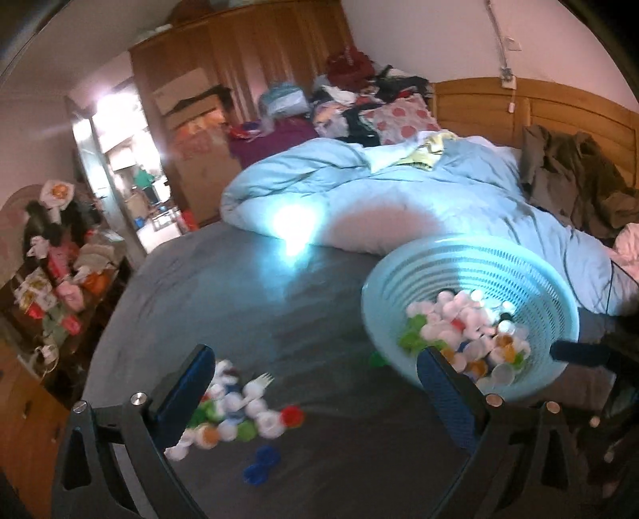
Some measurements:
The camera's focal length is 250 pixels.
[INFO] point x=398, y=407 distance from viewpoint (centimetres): 29.8
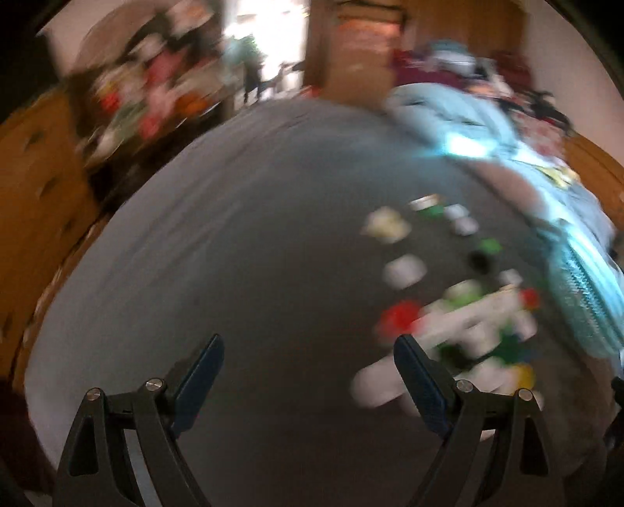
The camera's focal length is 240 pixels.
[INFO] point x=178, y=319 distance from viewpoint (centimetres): 18.7
